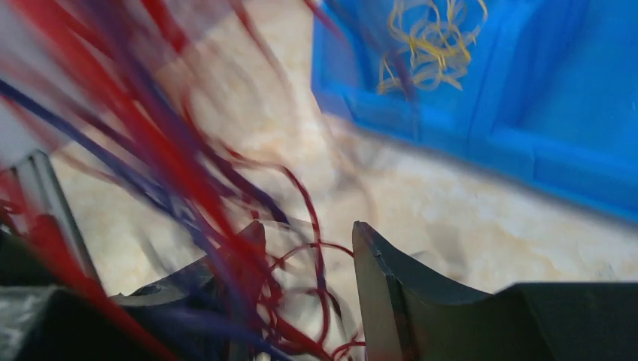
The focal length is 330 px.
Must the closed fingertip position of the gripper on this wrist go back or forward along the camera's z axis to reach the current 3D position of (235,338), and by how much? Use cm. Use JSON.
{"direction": "back", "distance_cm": 5.7}

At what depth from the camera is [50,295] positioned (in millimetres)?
33

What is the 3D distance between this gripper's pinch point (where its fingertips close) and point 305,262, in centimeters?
12.5

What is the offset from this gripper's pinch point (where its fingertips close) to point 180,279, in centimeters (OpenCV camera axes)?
(-3.1, 0.4, -6.7)

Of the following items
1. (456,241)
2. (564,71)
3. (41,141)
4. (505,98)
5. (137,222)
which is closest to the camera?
(505,98)

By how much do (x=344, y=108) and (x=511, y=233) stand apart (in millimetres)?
169

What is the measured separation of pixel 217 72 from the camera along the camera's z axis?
0.503 metres

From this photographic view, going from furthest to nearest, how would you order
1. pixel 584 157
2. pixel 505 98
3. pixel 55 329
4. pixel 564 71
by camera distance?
pixel 564 71, pixel 505 98, pixel 584 157, pixel 55 329

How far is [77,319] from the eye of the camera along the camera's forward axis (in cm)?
3.5

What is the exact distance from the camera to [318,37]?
282 millimetres

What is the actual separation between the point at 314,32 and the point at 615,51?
0.265m

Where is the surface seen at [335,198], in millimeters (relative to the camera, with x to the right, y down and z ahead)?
(14, 15, 293)

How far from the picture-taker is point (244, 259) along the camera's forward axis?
3.99 inches

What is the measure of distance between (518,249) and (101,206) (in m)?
0.447

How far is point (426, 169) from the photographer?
0.919ft

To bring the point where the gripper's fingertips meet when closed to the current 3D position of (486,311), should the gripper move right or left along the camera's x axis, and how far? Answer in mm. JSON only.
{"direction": "right", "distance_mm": 26}

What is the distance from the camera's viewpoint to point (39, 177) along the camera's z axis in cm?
49.4

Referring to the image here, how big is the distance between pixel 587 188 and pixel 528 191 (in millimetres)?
48

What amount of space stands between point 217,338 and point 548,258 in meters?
0.220

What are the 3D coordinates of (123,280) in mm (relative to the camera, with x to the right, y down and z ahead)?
(-195, 97, 320)

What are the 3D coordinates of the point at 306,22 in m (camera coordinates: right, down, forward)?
(-0.020, -0.250, 0.504)

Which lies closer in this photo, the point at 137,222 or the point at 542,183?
the point at 542,183

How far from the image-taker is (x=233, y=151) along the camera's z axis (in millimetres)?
380

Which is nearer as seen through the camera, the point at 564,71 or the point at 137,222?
the point at 564,71

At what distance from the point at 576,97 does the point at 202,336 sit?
33.1 centimetres

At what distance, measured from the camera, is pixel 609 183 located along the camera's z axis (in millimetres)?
179

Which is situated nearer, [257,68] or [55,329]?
[55,329]
